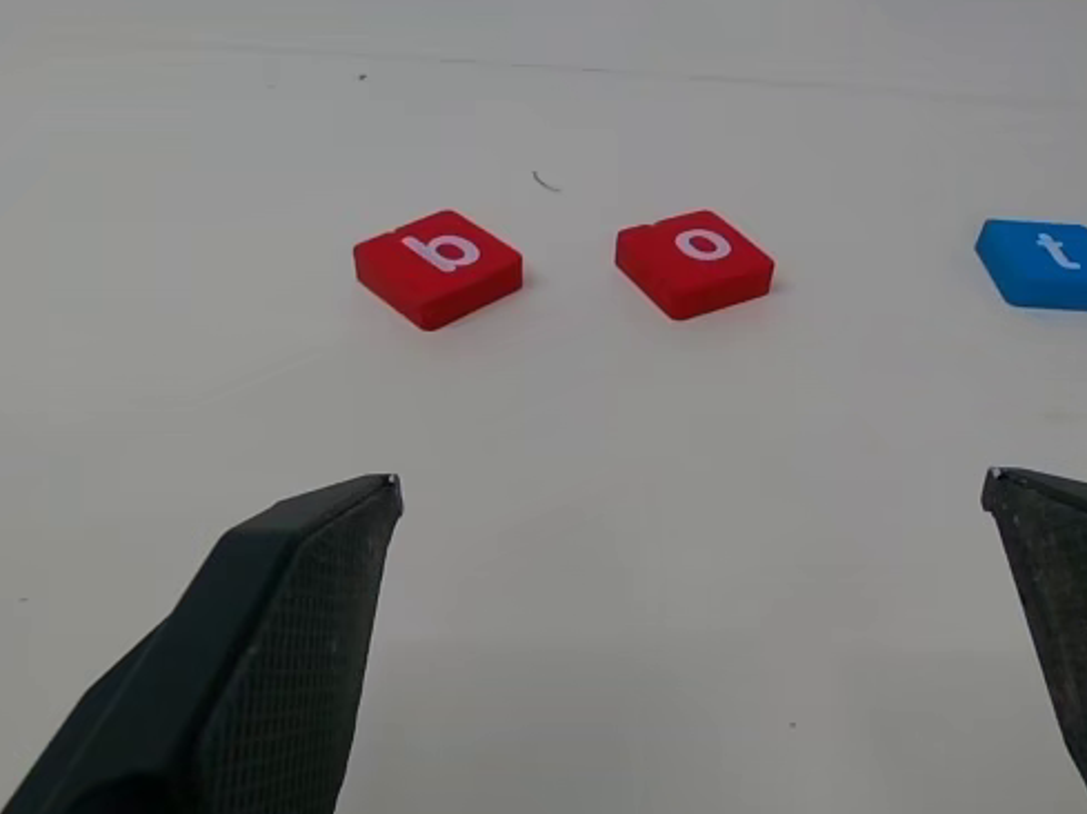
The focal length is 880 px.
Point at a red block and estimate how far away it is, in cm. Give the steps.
Pixel: (436, 270)
Endpoints: (376, 294), (503, 244)
Size in pixels = sqrt((503 - 376)^2 + (294 - 244)^2) = 136 px
True size: about 3.5 cm
Distance = focal length * true size / size in pixels = 880 * 3.5 / 136 = 22.6 cm
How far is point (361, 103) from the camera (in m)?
0.312
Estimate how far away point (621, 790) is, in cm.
13.6
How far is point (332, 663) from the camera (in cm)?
8.0
